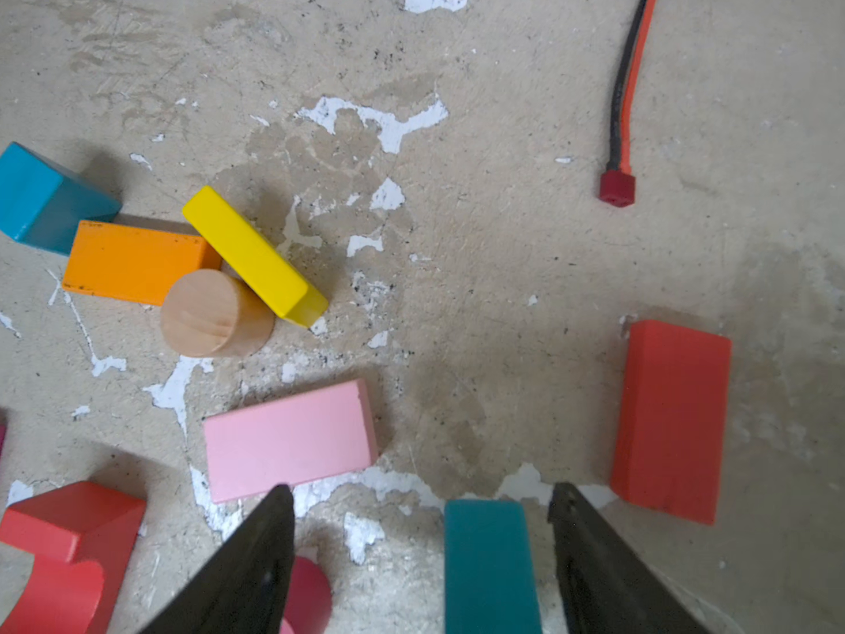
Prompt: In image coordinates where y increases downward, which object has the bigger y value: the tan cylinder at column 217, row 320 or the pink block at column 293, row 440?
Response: the pink block

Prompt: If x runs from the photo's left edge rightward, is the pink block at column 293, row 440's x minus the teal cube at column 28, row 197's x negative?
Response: no

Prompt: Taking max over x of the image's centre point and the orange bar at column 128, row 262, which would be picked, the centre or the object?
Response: the centre

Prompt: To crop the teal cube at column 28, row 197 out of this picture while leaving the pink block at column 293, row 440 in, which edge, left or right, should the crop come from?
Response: left

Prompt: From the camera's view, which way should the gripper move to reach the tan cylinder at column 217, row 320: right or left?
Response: left

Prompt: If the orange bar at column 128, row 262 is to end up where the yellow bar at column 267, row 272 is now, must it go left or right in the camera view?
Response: right

